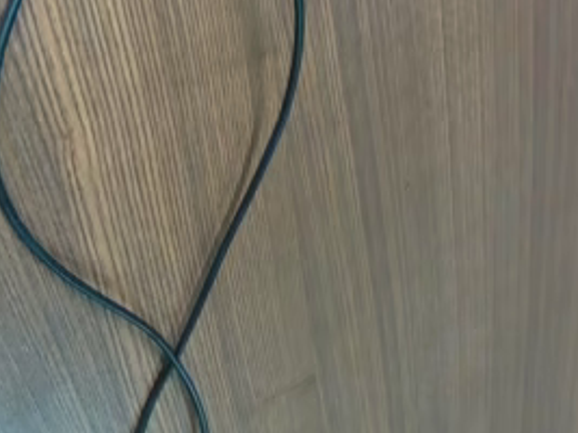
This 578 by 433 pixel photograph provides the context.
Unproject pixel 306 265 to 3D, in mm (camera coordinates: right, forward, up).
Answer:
(6, 333, -23)

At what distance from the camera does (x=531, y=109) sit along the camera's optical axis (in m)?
0.428

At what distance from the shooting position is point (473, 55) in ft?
1.230

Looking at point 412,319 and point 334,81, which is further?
point 412,319

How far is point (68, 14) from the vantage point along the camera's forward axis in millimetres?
218

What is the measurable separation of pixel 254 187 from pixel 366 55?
80 millimetres

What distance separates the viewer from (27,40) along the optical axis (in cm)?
21.1

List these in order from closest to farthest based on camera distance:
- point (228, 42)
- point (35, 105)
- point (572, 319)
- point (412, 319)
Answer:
1. point (35, 105)
2. point (228, 42)
3. point (412, 319)
4. point (572, 319)

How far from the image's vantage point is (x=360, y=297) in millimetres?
369

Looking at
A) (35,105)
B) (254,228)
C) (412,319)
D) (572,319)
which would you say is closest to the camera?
(35,105)

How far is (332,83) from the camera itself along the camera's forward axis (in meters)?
0.312

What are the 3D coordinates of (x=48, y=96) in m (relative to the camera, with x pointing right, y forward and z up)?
(-0.078, 0.221, 0.040)

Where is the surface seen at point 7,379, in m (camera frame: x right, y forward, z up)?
(-0.101, 0.238, -0.059)

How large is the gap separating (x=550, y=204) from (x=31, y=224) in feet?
1.145

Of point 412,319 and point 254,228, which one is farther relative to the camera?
point 412,319

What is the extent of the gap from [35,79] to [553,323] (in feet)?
1.393

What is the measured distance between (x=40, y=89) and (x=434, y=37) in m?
0.201

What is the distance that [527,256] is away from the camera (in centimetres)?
47.5

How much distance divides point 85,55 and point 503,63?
0.804 ft

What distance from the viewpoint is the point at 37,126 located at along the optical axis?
0.724 ft

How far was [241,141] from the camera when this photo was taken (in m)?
0.285

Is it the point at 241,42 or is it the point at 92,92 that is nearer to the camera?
the point at 92,92

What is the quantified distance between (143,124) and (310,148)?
0.088m
